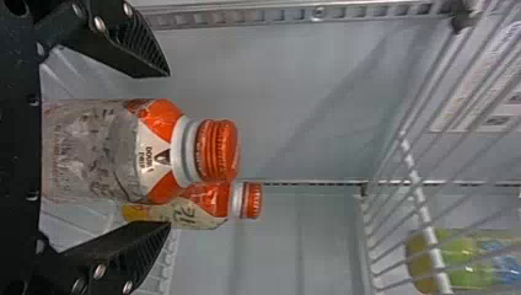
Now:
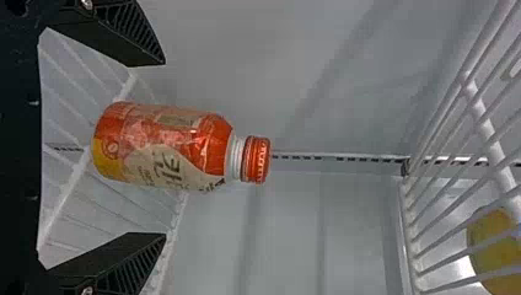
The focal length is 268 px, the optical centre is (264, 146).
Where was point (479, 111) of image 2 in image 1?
[408, 164]
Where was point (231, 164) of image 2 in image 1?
[233, 207]
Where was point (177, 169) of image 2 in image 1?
[192, 215]
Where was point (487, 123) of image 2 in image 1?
[413, 173]
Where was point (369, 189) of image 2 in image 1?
[336, 207]
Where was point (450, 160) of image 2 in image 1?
[393, 192]
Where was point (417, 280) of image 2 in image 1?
[374, 280]
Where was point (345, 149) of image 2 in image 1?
[316, 177]
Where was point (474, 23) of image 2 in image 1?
[404, 101]
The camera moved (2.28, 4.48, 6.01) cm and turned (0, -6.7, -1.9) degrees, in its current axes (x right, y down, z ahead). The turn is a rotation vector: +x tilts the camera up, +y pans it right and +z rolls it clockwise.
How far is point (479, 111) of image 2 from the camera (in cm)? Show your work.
In image 1: (408, 164)
Lens distortion: small
Without the rotation = (408, 164) rotated by (0, 6.7, 1.9) degrees = (451, 171)
Disparity in y = 171 - 111 = 60 px
Pixels from centre = 171 - 146 = 25 px
Depth = (focal length * move down - pixels from centre * move ahead) / disparity = (268 * 4.48 - 25 * 6.01) / 60 = (1200.64 - 150.25) / 60 = 1050.39 / 60 = 17.5 cm
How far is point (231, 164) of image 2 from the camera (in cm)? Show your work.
In image 1: (233, 207)
Lens distortion: small
Without the rotation = (233, 207) rotated by (0, 6.7, 1.9) degrees = (262, 206)
Disparity in y = 206 - 164 = 42 px
Pixels from centre = 206 - 146 = 60 px
Depth = (focal length * move down - pixels from centre * move ahead) / disparity = (268 * 4.48 - 60 * 6.01) / 42 = (1200.64 - 360.6) / 42 = 840.04 / 42 = 20.0 cm
